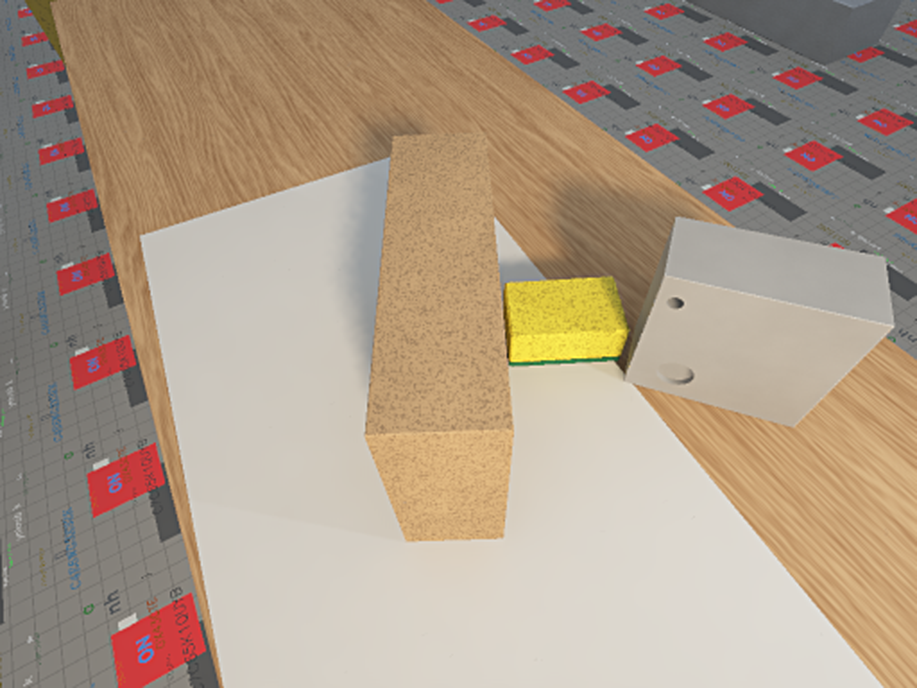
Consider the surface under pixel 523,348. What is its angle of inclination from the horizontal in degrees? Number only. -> 89
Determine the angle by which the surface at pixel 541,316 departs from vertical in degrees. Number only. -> 90
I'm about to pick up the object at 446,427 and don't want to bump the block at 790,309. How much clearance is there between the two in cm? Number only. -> 10.5
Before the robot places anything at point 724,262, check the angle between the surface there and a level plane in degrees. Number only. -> 0
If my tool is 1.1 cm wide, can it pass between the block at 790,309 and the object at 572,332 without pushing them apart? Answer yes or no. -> No.
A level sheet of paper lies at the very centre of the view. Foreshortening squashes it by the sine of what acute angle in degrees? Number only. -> 53
